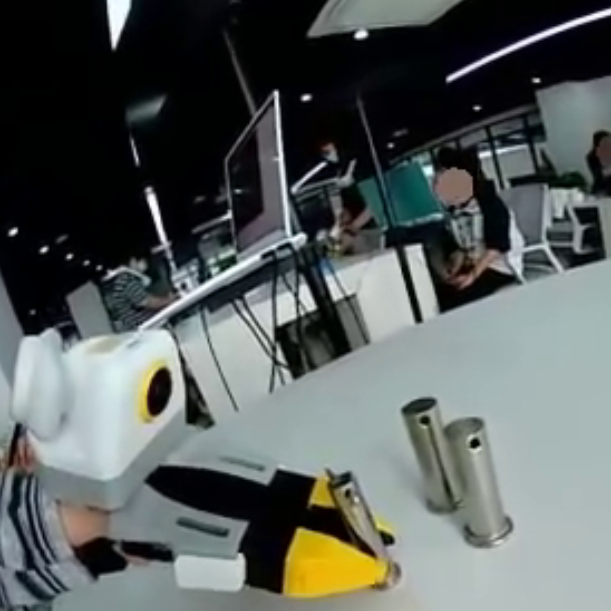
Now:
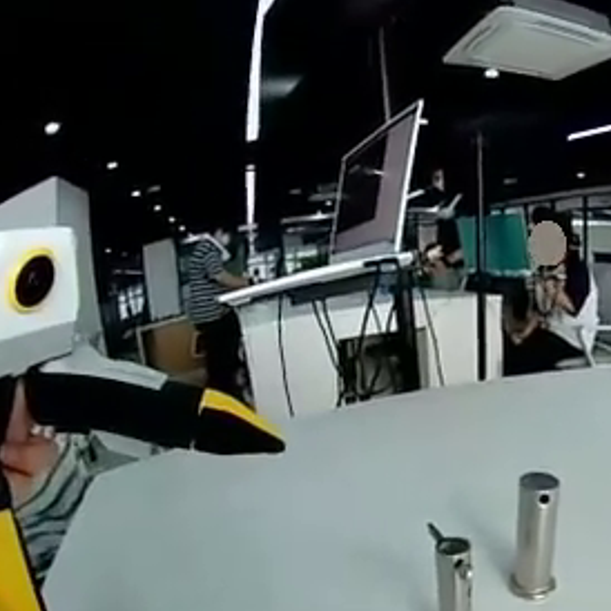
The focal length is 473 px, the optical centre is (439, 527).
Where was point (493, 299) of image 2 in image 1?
[414, 249]
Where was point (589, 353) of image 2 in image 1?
[521, 276]
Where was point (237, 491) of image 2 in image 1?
hidden
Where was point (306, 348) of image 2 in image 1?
[237, 348]
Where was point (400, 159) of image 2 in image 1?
[272, 150]
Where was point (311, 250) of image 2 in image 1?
[229, 250]
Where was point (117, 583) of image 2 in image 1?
[107, 603]
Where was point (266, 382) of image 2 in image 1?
[211, 390]
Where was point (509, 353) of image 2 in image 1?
[443, 295]
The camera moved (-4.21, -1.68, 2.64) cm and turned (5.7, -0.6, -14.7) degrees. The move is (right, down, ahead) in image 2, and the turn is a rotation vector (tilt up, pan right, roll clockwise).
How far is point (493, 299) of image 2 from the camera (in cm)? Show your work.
In image 1: (414, 249)
Lens distortion: too large to triangulate
Estimated depth: about 197.7 cm
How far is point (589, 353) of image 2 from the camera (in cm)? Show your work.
In image 1: (521, 276)
Lens distortion: too large to triangulate
Estimated depth: about 229.8 cm
